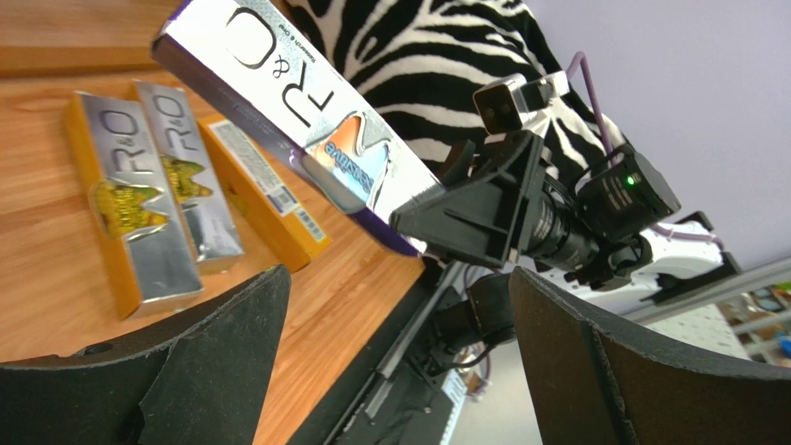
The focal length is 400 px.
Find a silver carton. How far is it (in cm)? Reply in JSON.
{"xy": [196, 189], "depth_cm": 35.9}
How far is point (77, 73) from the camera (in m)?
0.37
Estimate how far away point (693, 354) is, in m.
0.07
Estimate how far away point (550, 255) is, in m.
0.34
